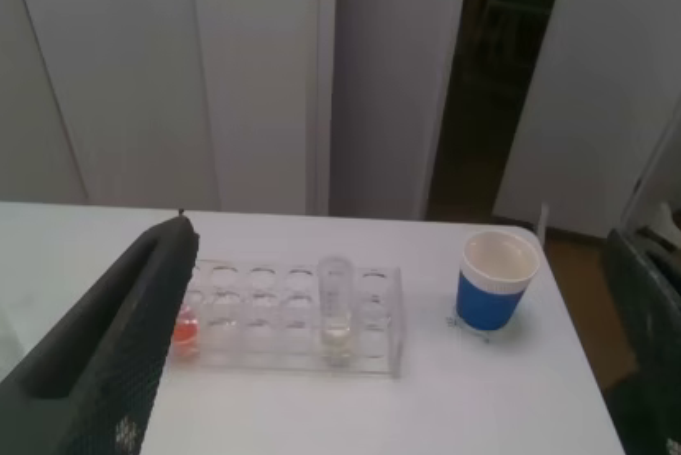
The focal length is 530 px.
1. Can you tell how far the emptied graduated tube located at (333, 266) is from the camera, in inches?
18 inches from the camera.
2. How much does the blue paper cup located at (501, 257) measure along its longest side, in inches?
I'd put the blue paper cup located at (501, 257) at 4 inches.
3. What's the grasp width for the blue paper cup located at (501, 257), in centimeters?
6 centimeters or so.
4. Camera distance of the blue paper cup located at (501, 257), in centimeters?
The camera is 53 centimeters from the blue paper cup located at (501, 257).
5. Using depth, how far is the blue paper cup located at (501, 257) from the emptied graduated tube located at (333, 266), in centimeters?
It's about 18 centimeters.
